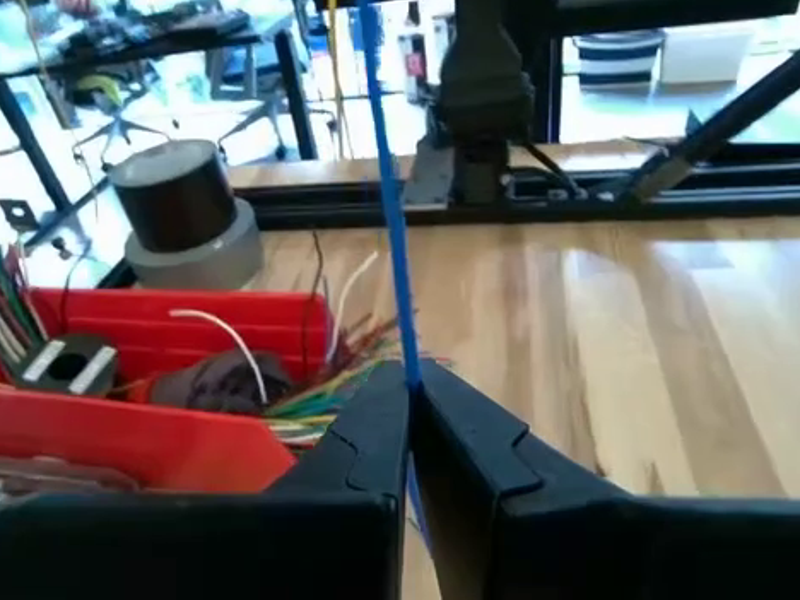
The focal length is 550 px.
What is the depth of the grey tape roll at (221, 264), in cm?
52.4
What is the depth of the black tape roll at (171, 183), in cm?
49.6
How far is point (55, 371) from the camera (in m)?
0.369
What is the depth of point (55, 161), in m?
3.021
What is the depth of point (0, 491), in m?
0.352
